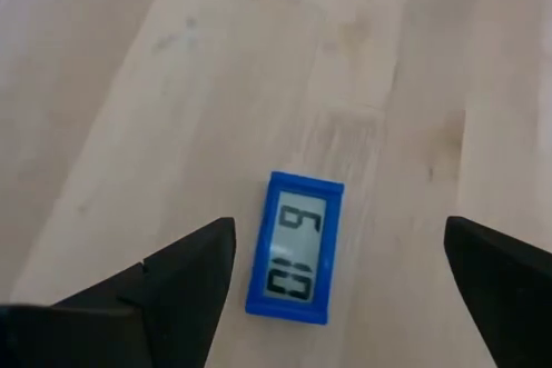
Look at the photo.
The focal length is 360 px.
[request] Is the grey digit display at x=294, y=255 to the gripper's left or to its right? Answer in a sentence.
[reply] To line up with the grey digit display at x=294, y=255, the gripper must shift left.
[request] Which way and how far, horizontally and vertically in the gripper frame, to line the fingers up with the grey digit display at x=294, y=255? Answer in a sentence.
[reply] Aligning the claw with the grey digit display at x=294, y=255 in gripper coordinates takes 1.5 cm left and 3.7 cm down.
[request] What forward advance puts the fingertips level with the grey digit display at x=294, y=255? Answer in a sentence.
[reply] In the gripper's forward direction, the gap from the tips to the grey digit display at x=294, y=255 measures 4.1 cm.
